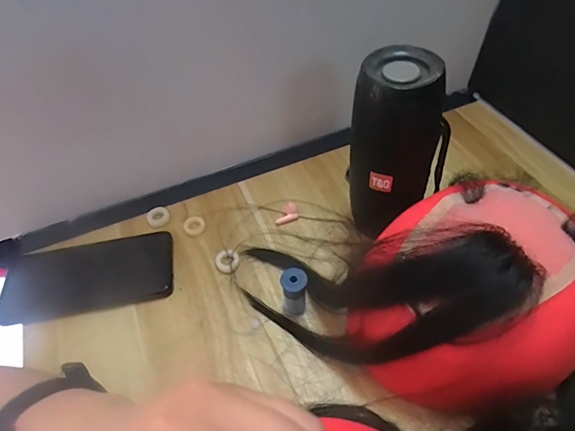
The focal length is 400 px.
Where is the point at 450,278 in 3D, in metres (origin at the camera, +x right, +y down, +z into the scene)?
(0.103, 0.040, 0.252)

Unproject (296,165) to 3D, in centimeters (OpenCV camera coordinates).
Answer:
(1.1, -6.1, 49.4)

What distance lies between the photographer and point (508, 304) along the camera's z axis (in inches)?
9.51

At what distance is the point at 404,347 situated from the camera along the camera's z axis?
27.1 centimetres

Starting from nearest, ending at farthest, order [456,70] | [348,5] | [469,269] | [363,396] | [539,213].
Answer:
[469,269], [539,213], [363,396], [348,5], [456,70]

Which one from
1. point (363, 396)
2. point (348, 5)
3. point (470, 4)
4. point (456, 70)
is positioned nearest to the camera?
point (363, 396)

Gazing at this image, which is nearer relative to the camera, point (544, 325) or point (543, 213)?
point (544, 325)

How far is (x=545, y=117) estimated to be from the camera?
22.78 inches

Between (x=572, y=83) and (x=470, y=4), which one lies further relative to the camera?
(x=572, y=83)

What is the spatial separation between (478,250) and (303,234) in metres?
0.20

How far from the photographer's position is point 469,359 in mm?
254

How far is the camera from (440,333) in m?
0.25

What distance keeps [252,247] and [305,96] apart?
0.623 ft

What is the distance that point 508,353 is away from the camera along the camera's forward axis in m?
0.25

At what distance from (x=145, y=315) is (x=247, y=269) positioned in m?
0.10

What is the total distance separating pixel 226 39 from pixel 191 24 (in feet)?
0.18

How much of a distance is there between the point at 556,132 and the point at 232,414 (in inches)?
24.73

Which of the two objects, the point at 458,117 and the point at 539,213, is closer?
the point at 539,213

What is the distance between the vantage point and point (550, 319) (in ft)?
0.81

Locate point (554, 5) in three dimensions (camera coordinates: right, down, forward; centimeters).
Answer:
(34.3, -27.0, 51.5)

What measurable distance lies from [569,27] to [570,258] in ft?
1.40

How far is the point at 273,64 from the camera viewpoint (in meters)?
0.39

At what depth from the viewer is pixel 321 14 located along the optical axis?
38.7 centimetres
